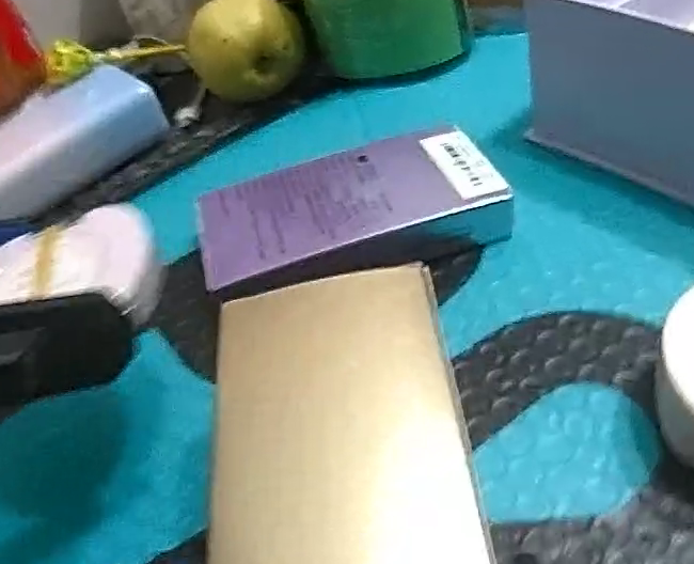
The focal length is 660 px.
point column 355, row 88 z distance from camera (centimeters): 29.1
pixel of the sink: not found
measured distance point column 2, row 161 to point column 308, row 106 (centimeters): 14.1
